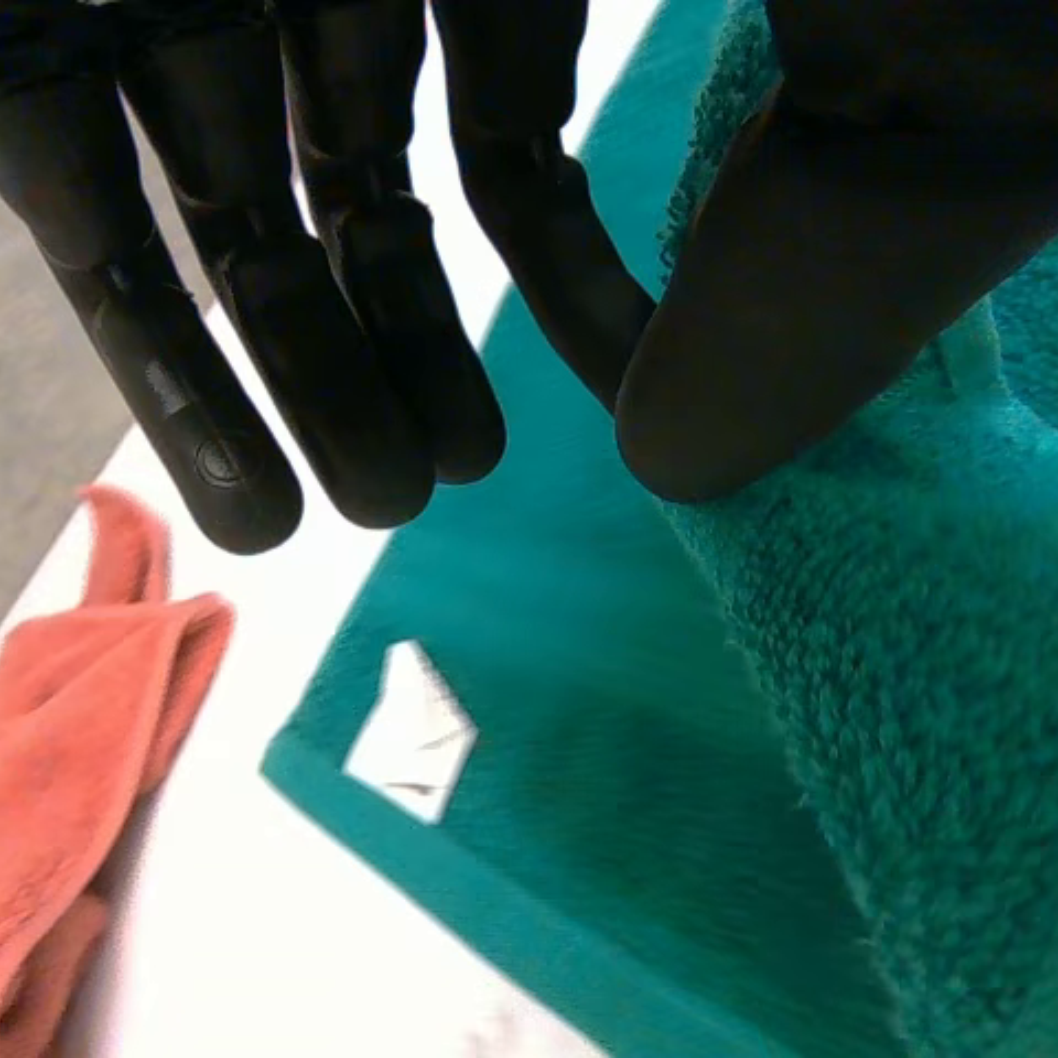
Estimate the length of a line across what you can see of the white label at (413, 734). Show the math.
Real size ≈ 3.9 cm
Endpoints: (386, 796), (440, 675)
Apparent size = √((440 − 386)² + (796 − 675)²) = 133 px
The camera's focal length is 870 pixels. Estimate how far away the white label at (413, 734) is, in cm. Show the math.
Distance = focal length × real size / apparent size = 870 × 3.9 / 133 = 25.5 cm
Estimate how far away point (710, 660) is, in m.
0.206
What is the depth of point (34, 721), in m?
0.341
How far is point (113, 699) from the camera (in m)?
0.342
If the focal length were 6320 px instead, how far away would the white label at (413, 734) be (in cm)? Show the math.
Distance = focal length × real size / apparent size = 6320 × 3.9 / 133 = 185.3 cm
